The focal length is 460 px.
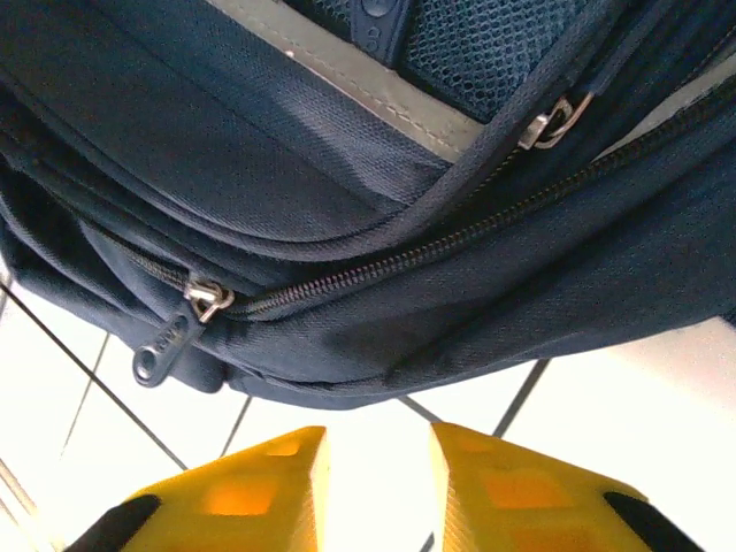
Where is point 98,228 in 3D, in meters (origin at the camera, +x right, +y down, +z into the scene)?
(-0.076, -0.015, 0.128)

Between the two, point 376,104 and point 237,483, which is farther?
point 376,104

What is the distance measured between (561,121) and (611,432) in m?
0.113

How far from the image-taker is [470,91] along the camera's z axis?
0.085 metres

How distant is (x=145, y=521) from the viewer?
58 millimetres

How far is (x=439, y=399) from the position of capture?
0.175 metres

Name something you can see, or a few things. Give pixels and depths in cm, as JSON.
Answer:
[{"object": "metal slider", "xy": [552, 121], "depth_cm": 8.4}]

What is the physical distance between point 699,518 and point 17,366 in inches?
14.28

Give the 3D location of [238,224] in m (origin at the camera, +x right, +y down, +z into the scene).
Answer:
(-0.030, -0.013, 0.105)

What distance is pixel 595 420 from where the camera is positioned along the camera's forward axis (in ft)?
0.500

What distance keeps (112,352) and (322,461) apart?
0.216m

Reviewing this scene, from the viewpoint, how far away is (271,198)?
10.4cm

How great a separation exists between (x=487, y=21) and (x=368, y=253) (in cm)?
5.0

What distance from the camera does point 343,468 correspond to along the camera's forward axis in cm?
19.2

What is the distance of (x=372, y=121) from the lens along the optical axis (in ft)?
0.302

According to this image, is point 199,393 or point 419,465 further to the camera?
point 199,393

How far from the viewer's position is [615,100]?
0.086 m
